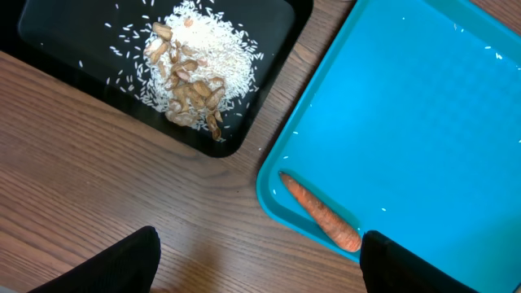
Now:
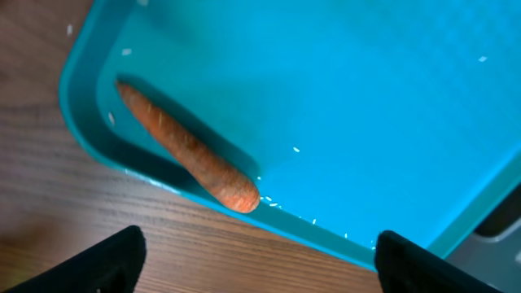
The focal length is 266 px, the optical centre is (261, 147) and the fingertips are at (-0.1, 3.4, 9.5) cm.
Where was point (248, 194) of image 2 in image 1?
[355, 238]
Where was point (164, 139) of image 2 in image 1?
[305, 203]
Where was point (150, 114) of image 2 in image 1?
[298, 190]
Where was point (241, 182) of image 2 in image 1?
[350, 230]
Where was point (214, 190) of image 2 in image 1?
[334, 235]
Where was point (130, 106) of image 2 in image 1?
[287, 185]
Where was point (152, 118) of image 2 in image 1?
[299, 192]
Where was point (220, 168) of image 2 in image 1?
[336, 221]
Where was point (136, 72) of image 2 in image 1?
[290, 167]
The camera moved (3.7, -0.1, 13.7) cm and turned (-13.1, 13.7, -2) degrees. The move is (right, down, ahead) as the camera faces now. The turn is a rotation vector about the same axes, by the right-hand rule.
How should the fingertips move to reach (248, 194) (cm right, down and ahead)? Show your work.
Match in image 1: (355, 238)
Lens distortion: small
Corrected for the turn = (355, 238) rotated by (13.1, -13.7, 2) degrees = (283, 173)
Shift in x = 283 − 248 = 35 px
Pixels from centre = 283 − 261 = 22 px
Depth = (focal length × move right − pixels from centre × move ahead) / shift = (266 × 3.7 − 22 × 13.7) / 35 = (984.2 − 301.4) / 35 = 682.8 / 35 = 19.5 cm
Right of the camera = (x − centre x) × depth / focal length = (248 − 261) × 19.5 / 266 = -1.0 cm
Down from the camera = (y − centre y) × depth / focal length = (194 − 147) × 19.5 / 266 = 3.4 cm
From the fingertips = (right, down, depth) − fingertips = (-1.0, 3.4, 19.5) − (-0.1, 3.4, 9.5) = (-0.9, 0.0, 10.0) cm
Would closing now pinch that exact spot? no
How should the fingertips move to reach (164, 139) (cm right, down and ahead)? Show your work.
Match in image 1: (305, 203)
Lens distortion: small
Corrected for the turn = (305, 203) rotated by (13.1, -13.7, 2) degrees = (240, 141)
Shift in x = 240 − 164 = 76 px
Pixels from centre = 240 − 261 = -21 px
Depth = (focal length × move right − pixels from centre × move ahead) / shift = (266 × 3.7 − (-21) × 13.7) / 76 = (984.2 − (-287.7)) / 76 = 1271.9 / 76 = 16.7 cm
Right of the camera = (x − centre x) × depth / focal length = (164 − 261) × 16.7 / 266 = -6.1 cm
Down from the camera = (y − centre y) × depth / focal length = (139 − 147) × 16.7 / 266 = -0.5 cm
From the fingertips = (right, down, depth) − fingertips = (-6.1, -0.5, 16.7) − (-0.1, 3.4, 9.5) = (-6.0, -3.9, 7.2) cm
Would closing now pinch that exact spot? no
